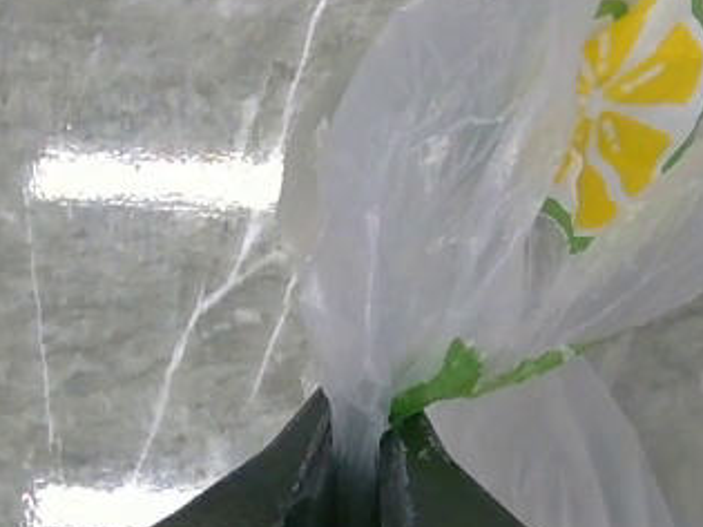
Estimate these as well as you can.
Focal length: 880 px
If you measured from the camera, would the spot at pixel (x=228, y=63) or the spot at pixel (x=380, y=407) be closer?
A. the spot at pixel (x=380, y=407) B. the spot at pixel (x=228, y=63)
A
What's the z-distance of the spot at pixel (x=43, y=233) from the camera?
A. 85.6 centimeters B. 52.1 centimeters C. 31.7 centimeters
C
What's the range from the camera to the spot at pixel (x=371, y=39)?
A. 31.5 centimeters B. 21.6 centimeters
A
